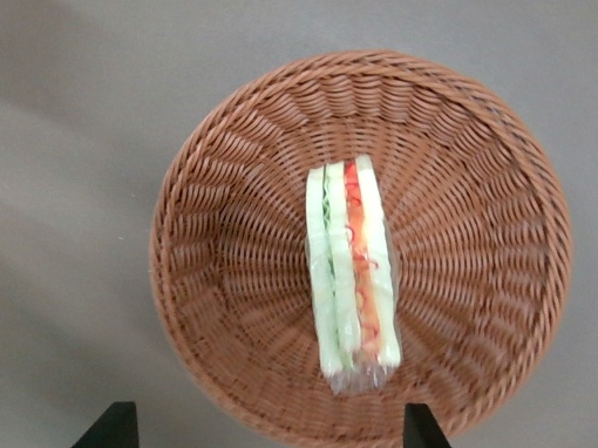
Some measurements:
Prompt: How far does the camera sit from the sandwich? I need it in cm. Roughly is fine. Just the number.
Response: 27

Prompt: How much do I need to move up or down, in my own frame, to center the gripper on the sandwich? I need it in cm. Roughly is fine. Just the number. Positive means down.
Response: -3

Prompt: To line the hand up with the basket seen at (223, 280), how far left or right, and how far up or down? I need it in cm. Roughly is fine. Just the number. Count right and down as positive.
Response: [-6, +0]

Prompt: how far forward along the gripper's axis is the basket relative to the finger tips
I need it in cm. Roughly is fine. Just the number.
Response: 22

